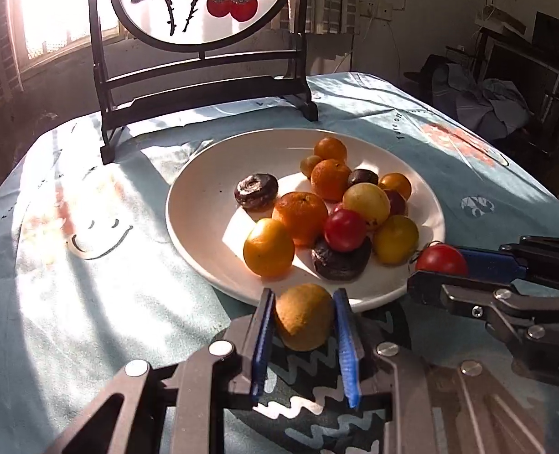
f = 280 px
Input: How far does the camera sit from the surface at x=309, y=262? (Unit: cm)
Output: ~22.4 centimeters
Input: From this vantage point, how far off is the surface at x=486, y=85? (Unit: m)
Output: ~0.926 meters
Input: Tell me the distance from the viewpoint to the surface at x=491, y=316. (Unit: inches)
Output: ~3.4 inches
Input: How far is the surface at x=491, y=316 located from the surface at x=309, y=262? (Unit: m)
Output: ~0.152 meters
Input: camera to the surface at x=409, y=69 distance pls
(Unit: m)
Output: ~1.140 meters
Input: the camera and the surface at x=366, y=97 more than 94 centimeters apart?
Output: no
